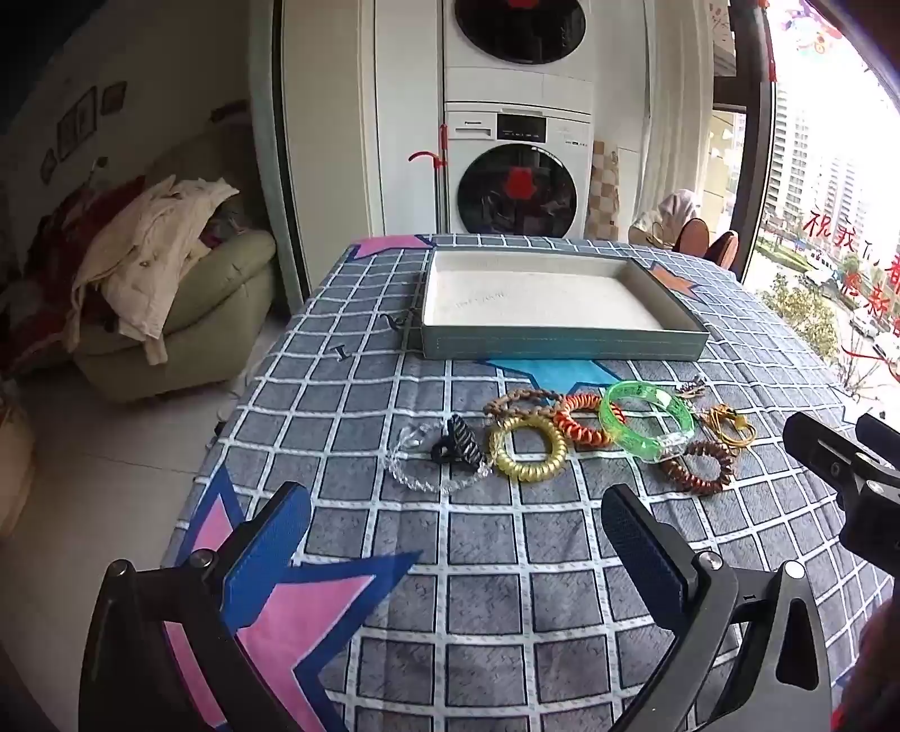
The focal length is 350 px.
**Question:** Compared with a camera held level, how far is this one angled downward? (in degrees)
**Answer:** 37

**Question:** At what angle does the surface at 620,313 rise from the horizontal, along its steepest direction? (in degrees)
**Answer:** 1

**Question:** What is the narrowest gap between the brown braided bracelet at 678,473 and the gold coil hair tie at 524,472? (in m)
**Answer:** 0.07

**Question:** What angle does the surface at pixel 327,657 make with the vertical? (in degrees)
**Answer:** 90

